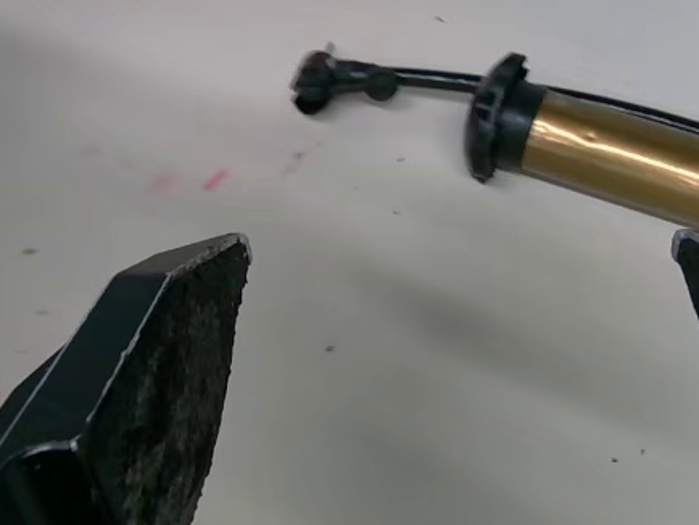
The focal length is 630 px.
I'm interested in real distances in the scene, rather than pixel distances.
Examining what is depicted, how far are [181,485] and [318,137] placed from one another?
0.202 metres

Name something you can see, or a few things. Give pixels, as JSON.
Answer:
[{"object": "needle fitting", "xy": [321, 86]}]

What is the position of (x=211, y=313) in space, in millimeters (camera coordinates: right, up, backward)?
(-18, -7, -88)

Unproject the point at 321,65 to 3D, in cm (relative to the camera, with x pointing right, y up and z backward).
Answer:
(-1.2, 8.2, -26.1)

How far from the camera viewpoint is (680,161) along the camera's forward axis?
0.208 m

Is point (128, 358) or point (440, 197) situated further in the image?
point (440, 197)

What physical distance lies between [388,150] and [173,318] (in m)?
0.193

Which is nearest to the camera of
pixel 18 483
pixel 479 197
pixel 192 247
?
pixel 18 483

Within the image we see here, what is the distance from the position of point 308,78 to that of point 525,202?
3.96 inches

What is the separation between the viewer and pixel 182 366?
0.254 feet

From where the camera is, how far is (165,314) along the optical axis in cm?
7.4

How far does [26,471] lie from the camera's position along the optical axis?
0.060 meters

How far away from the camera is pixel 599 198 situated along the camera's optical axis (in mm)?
226

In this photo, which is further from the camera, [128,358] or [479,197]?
[479,197]

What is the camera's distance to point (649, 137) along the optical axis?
0.212m

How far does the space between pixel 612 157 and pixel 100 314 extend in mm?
190

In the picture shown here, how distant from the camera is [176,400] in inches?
2.99

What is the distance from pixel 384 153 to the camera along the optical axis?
256 millimetres
